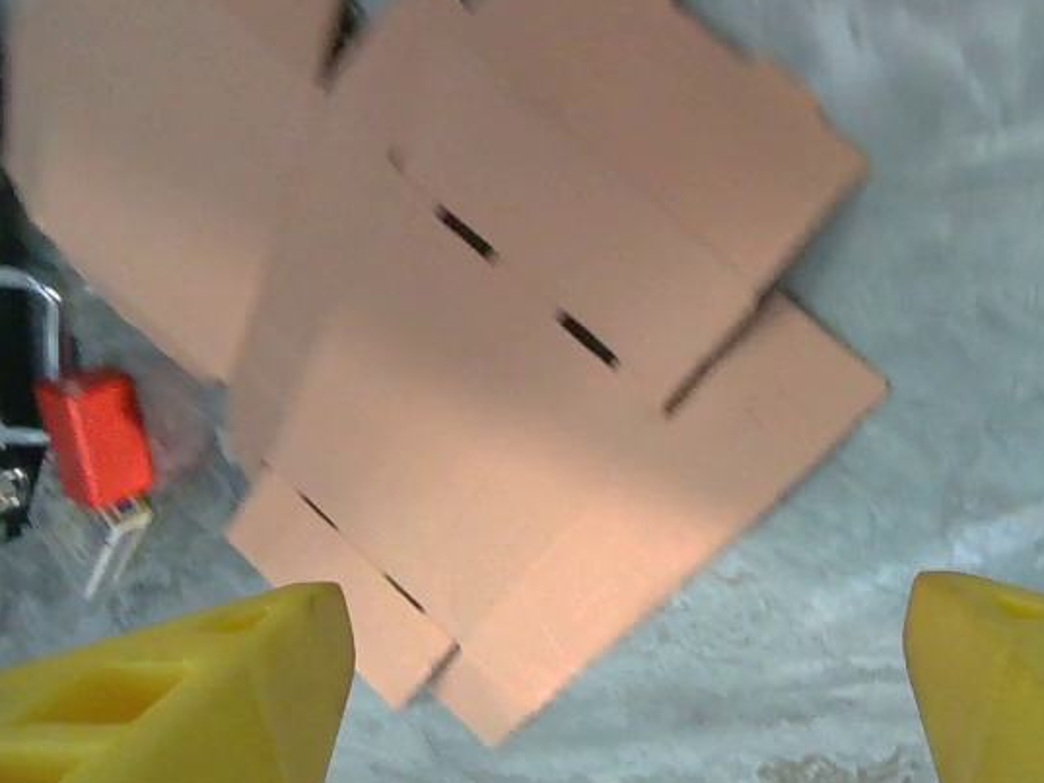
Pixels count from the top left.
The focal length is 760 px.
So how long's the small red block? roughly 6.4 cm
Between the paper box at pixel <473, 253> and the small red block, which is nearer the lens? the paper box
